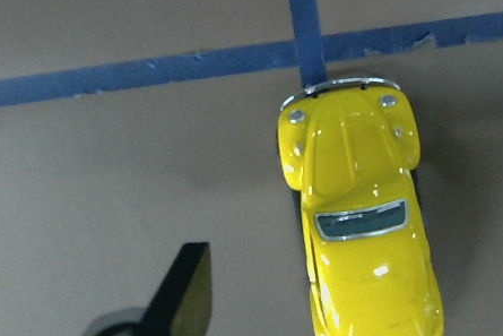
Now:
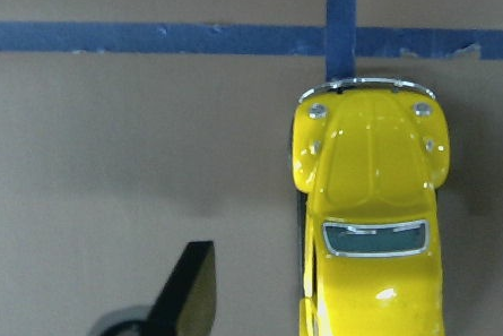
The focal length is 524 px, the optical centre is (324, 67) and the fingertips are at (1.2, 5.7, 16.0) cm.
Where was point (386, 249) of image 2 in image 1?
[373, 229]
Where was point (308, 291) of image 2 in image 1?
[311, 275]
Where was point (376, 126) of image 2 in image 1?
[350, 122]
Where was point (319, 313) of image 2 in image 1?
[322, 293]
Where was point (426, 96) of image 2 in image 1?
[391, 88]
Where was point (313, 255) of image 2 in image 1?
[311, 243]
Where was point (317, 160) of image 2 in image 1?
[302, 159]
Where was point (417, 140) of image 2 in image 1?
[387, 129]
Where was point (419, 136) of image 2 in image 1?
[389, 125]
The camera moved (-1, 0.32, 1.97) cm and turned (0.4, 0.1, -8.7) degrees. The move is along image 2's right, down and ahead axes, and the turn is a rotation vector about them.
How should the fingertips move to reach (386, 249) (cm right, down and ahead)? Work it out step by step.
In image 1: (373, 229)
Lens distortion: small
Without the rotation = (373, 229) rotated by (-0.4, -0.1, 8.7) degrees = (347, 238)
Shift in x = 347 - 386 = -39 px
Pixels from centre = 347 - 324 = 23 px
Depth = (focal length · move right - pixels from centre · move ahead) / shift = (524 · (-1) - 23 · 1.97) / (-39) = (-524 - 45.31) / (-39) = -569.31 / (-39) = 14.6 cm
Right of the camera = (x - centre x) · depth / focal length = (386 - 324) · 14.6 / 524 = 1.7 cm
Down from the camera = (y - centre y) · depth / focal length = (249 - 67) · 14.6 / 524 = 5.1 cm
From the fingertips = (right, down, depth) - fingertips = (1.7, 5.1, 14.6) - (1.2, 5.7, 16.0) = (0.5, -0.6, -1.4) cm
Between the fingers? yes
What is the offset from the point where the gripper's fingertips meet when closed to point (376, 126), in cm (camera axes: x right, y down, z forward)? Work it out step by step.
In image 1: (350, 122)
Lens distortion: small
Without the rotation = (350, 122) rotated by (-0.4, -0.1, 8.7) degrees = (340, 129)
Shift in x = 340 - 376 = -36 px
Pixels from centre = 340 - 324 = 16 px
Depth = (focal length · move right - pixels from centre · move ahead) / shift = (524 · (-1) - 16 · 1.97) / (-36) = (-524 - 31.52) / (-36) = -555.52 / (-36) = 15.4 cm
Right of the camera = (x - centre x) · depth / focal length = (376 - 324) · 15.4 / 524 = 1.5 cm
Down from the camera = (y - centre y) · depth / focal length = (126 - 67) · 15.4 / 524 = 1.7 cm
From the fingertips = (right, down, depth) - fingertips = (1.5, 1.7, 15.4) - (1.2, 5.7, 16.0) = (0.3, -4.0, -0.6) cm
Between the fingers? no
